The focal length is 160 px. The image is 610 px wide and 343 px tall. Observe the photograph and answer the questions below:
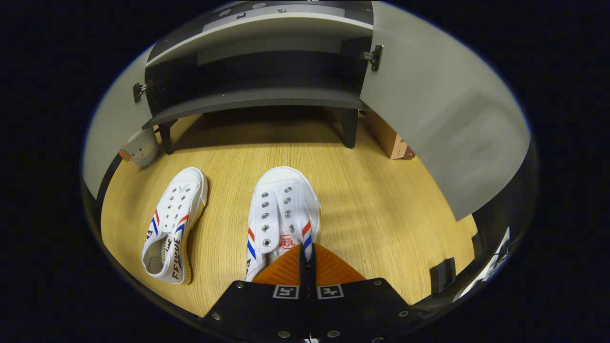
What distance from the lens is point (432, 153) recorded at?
10.1cm

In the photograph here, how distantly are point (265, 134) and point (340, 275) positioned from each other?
32.7 centimetres

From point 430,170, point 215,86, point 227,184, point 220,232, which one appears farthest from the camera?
point 215,86

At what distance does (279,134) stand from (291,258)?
0.957 ft

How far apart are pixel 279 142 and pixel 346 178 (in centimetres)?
16.0

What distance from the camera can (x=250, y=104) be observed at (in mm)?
208

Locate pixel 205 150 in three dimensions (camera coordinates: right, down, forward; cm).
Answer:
(-22.4, -6.3, 28.0)

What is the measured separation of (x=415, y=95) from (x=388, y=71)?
2.64 inches

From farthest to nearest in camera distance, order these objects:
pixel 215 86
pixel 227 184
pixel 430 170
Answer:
pixel 215 86 > pixel 227 184 > pixel 430 170

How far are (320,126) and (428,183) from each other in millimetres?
303

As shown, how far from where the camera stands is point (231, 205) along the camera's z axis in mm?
201

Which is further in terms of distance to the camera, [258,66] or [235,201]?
[258,66]

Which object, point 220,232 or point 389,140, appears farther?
point 389,140

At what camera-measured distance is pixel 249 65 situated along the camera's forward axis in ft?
1.084

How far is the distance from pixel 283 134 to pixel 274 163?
0.342ft

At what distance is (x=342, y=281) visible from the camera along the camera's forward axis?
73mm

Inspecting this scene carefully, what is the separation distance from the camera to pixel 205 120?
37.9 cm

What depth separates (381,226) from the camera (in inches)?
7.57

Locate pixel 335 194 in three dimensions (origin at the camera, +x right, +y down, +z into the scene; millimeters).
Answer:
(45, 34, 229)

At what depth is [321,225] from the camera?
193 millimetres

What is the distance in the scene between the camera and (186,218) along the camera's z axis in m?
0.142

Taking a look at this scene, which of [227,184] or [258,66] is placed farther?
[258,66]

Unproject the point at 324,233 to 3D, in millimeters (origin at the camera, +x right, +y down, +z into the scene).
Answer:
(25, 87, 185)
